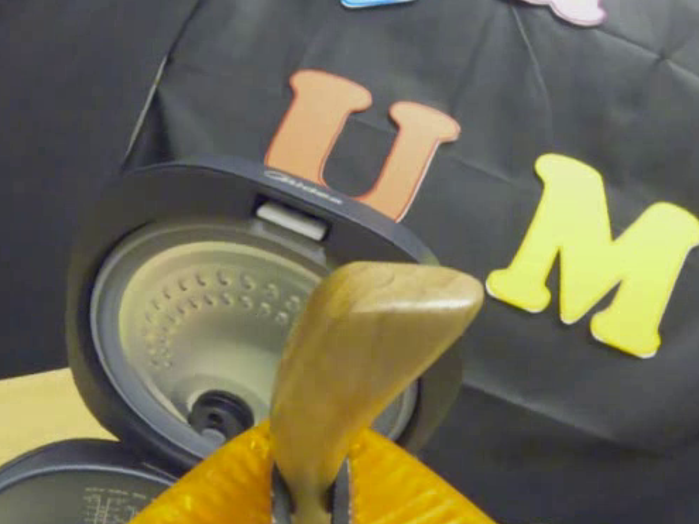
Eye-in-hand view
> If you measured straight from pixel (222, 366) to pixel (180, 322) with a ruler, what would you get? Answer in millimetres. Reply in plain English.
Around 38 mm, point to point.
> Which is more close to camera, pixel (228, 489) or pixel (106, 122)? Reply in plain English.
That would be pixel (228, 489).
> Has pixel (189, 133) got more than 440 mm of space between it and the camera?
Yep.
> Camera distance of pixel (172, 239)? Answer in millimetres. Reply in plain English.
That's 198 mm.
> Tell me the distance from the camera to pixel (19, 102). Answer in millimetres. Reply in plain English.
557 mm, roughly.
> Depth estimate for pixel (222, 366), please. Answer in millimetres. Reply in plain English.
About 243 mm from the camera.
> In this picture, how far from the camera is pixel (180, 322)? Answer in millimetres. Reply in plain English.
Looks like 229 mm.
> Pixel (172, 239) to pixel (228, 489), how far? Answer in millimetres. Reply in plain English.
I get 137 mm.
